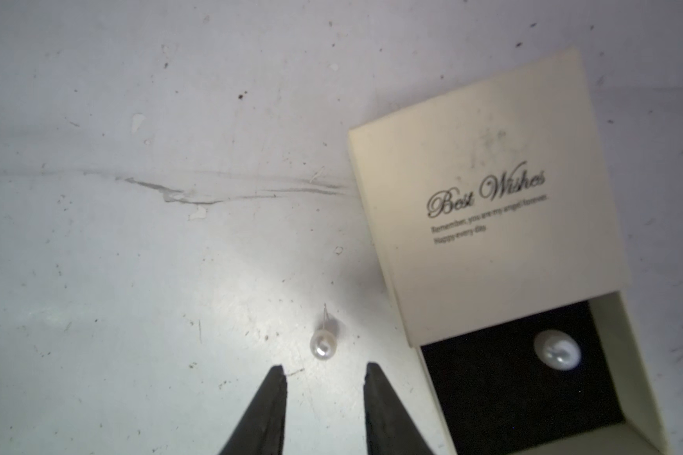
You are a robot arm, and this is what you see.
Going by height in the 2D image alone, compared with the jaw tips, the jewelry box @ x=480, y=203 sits higher.
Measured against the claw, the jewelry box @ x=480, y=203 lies right.
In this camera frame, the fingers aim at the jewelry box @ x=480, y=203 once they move up.
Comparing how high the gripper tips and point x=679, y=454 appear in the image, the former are higher.
